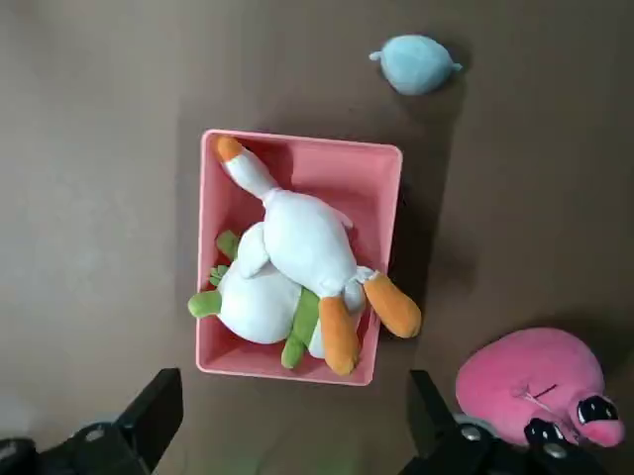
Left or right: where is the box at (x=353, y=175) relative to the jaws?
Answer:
right
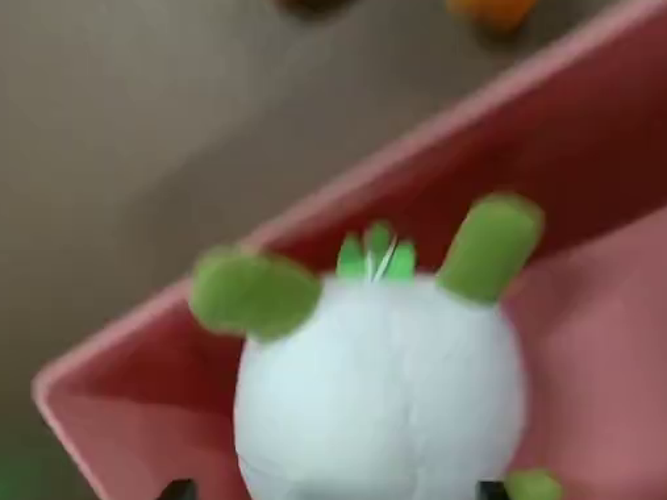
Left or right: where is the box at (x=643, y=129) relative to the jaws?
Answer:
right
